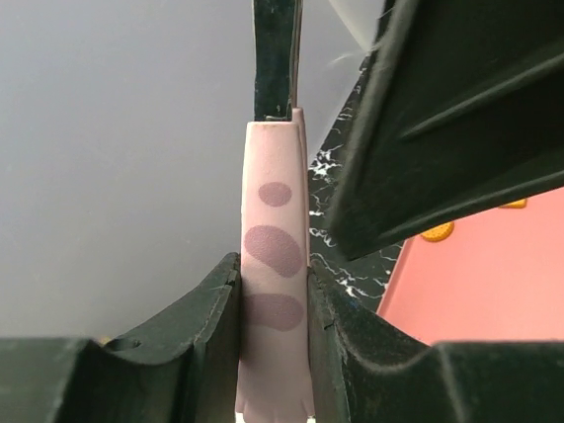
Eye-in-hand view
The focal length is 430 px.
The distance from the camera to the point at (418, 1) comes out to 8.3cm.
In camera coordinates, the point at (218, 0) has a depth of 69.5cm.
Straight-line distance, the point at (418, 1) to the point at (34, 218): 61.1cm.
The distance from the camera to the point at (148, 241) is 67.8cm.
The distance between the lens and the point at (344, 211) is 10.6cm.
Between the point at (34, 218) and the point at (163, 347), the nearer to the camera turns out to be the point at (163, 347).
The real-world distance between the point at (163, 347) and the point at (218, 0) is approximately 72.8cm.
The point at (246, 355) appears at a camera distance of 12.3cm.
